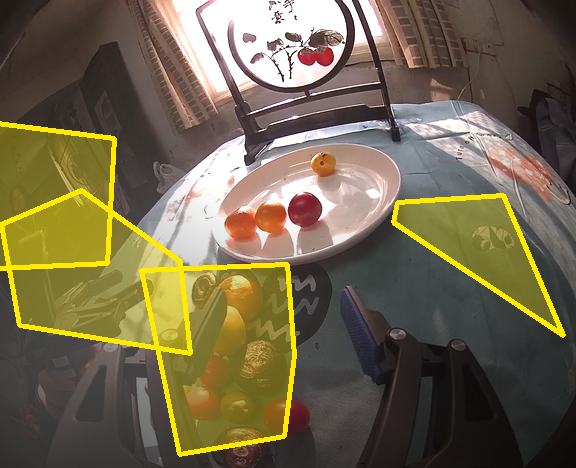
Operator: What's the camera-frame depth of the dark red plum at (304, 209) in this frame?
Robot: 24.2 centimeters
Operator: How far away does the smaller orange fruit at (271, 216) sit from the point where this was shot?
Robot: 25.3 centimeters
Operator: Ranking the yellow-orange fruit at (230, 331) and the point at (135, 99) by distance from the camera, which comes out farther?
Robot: the point at (135, 99)
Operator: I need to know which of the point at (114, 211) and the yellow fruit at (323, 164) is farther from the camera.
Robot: the point at (114, 211)
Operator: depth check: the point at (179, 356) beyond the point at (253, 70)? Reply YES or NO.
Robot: NO
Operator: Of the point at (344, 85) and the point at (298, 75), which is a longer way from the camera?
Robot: the point at (344, 85)
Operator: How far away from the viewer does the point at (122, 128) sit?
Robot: 117.0 centimeters
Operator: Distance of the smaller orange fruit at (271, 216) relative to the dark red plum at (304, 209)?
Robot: 4.0 centimeters
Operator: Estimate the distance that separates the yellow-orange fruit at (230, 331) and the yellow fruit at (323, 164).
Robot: 26.5 centimeters
